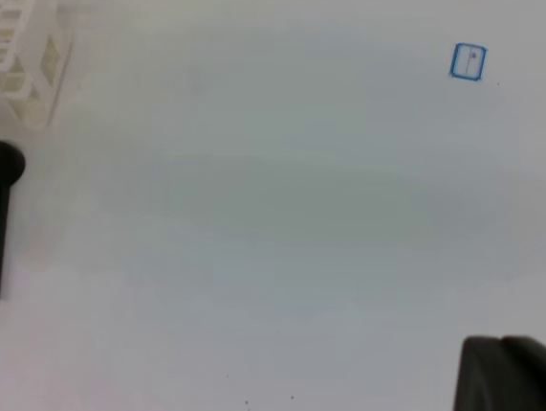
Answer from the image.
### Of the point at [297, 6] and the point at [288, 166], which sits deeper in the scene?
The point at [297, 6].

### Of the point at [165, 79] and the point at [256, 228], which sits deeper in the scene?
The point at [165, 79].

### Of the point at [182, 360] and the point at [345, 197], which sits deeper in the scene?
The point at [345, 197].

